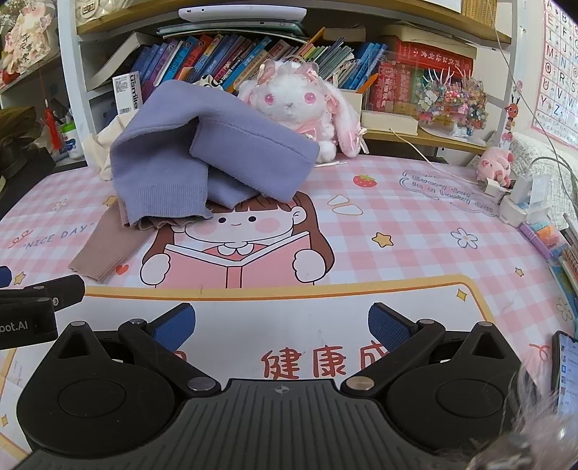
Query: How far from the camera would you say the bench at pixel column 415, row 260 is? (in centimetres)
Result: Roughly 26.7 centimetres from the viewpoint.
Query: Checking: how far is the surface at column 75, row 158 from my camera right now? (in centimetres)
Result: 53.7 centimetres from the camera.
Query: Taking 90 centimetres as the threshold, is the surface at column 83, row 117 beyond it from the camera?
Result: No
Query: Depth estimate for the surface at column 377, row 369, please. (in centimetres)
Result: About 5.9 centimetres.
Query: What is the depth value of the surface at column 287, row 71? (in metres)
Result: About 0.347 metres from the camera.
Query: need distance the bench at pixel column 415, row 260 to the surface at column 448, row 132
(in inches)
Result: Close to 16.4 inches.
